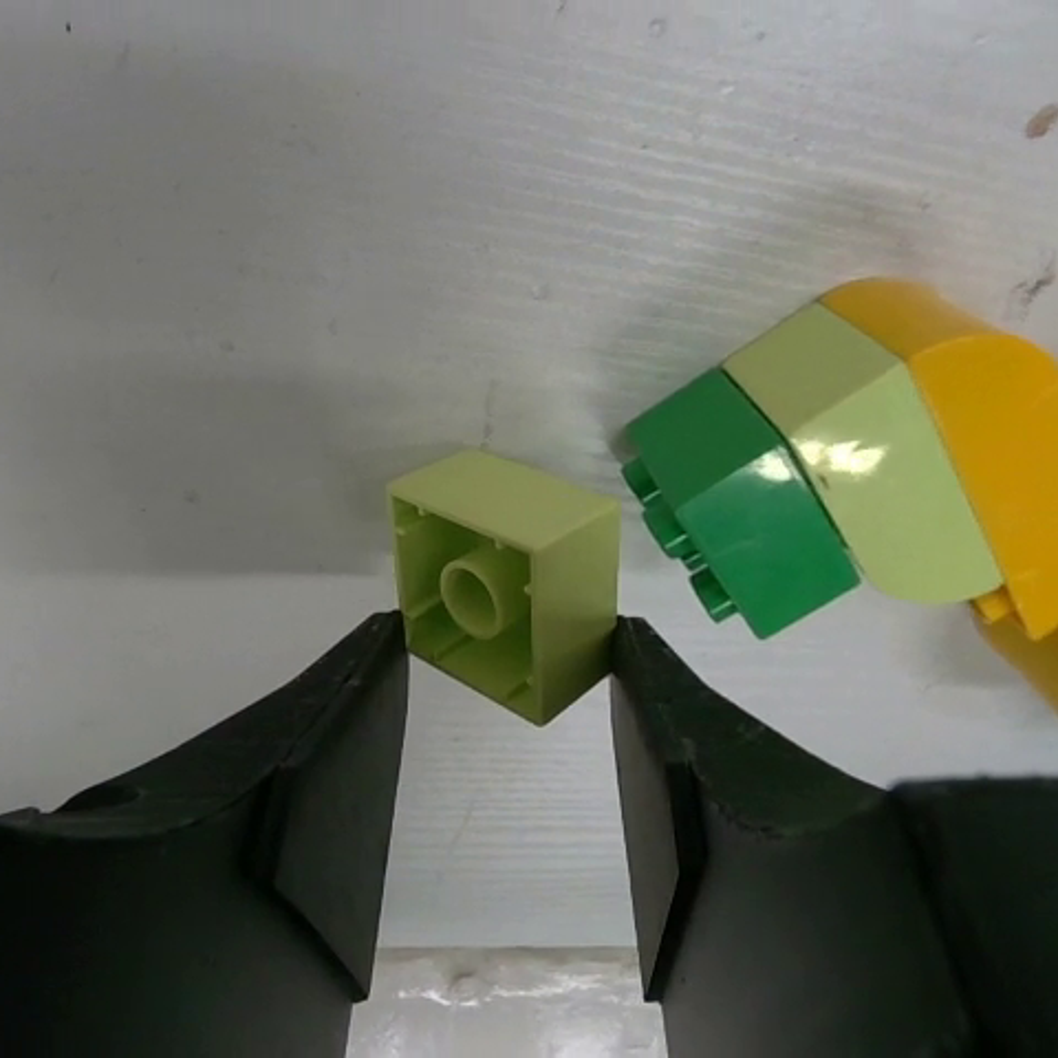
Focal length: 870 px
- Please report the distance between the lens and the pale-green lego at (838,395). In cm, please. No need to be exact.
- About 12 cm
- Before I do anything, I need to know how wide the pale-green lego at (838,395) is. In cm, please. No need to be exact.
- About 2 cm
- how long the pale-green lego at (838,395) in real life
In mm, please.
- About 55 mm
